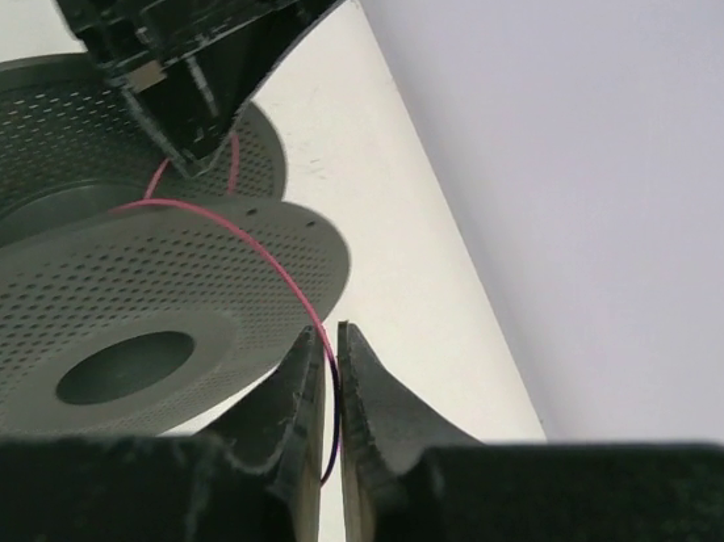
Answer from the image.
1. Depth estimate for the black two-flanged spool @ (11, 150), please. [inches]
7.6
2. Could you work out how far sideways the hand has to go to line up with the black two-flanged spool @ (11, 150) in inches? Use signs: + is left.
4.3
